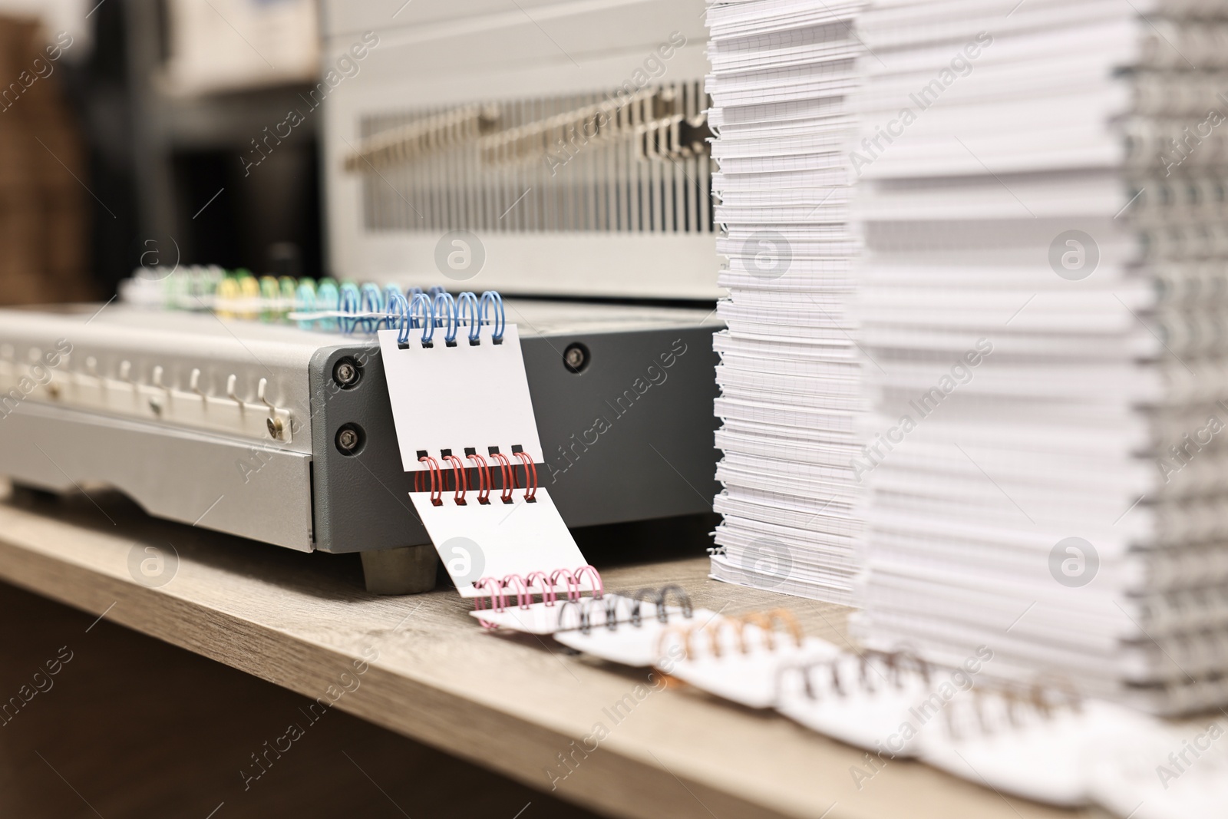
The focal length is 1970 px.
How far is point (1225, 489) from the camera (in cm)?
54.3
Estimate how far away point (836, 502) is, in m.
0.67
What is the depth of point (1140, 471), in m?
0.53
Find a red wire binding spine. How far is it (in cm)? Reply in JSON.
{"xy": [529, 589], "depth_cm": 64.1}
